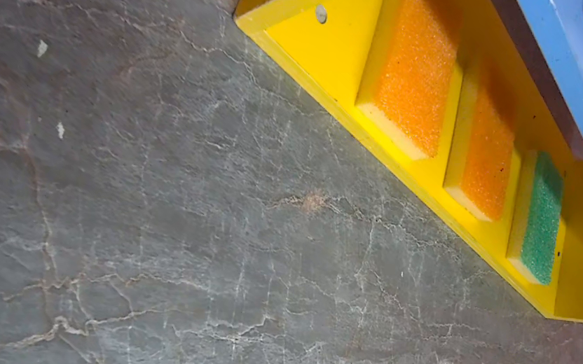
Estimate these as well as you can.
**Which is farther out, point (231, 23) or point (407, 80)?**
point (407, 80)

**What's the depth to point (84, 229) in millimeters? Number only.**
202

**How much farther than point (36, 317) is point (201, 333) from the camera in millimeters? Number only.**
47

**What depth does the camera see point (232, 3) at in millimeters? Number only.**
262

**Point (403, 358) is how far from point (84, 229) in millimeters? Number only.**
249

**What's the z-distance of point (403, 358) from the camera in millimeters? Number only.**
347

